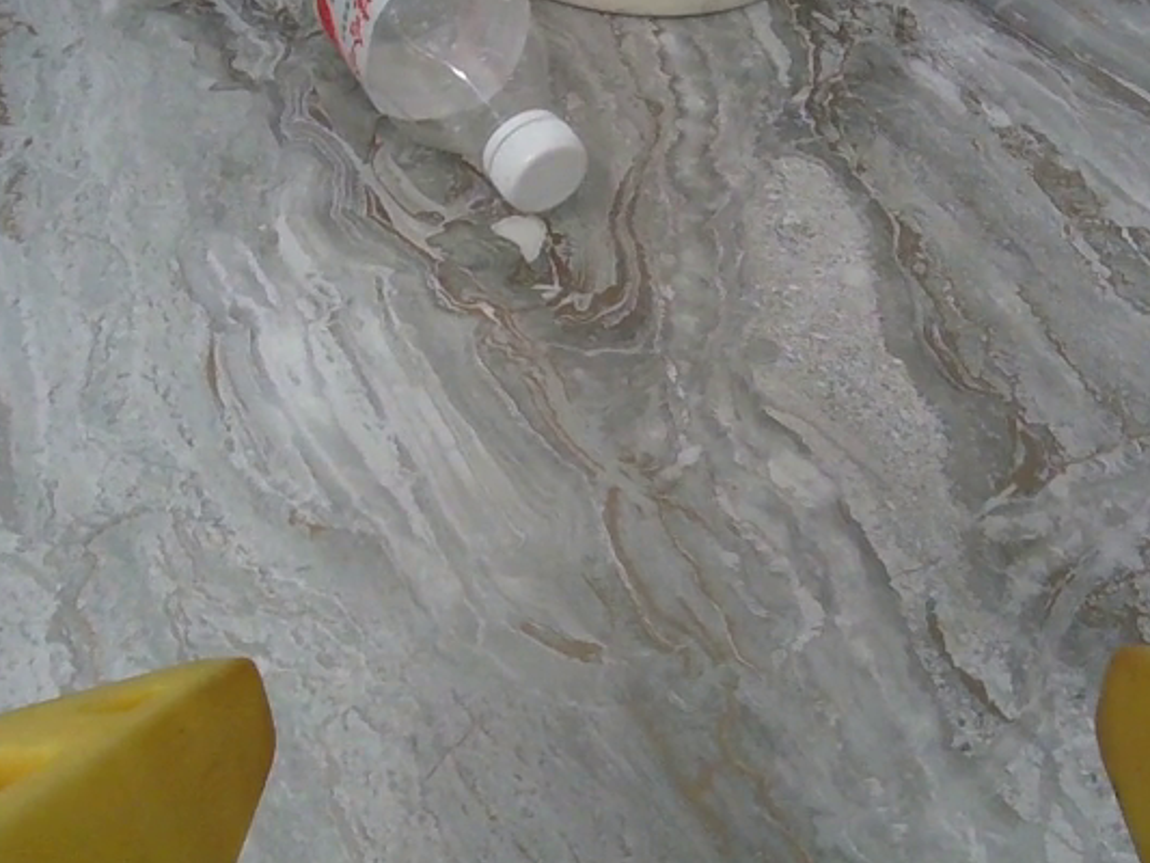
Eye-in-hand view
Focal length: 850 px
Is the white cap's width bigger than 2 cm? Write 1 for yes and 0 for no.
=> 1
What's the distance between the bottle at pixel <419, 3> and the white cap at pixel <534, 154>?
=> About 6.6 cm
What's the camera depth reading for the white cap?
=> About 26.9 cm
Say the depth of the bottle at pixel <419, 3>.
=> About 27.8 cm
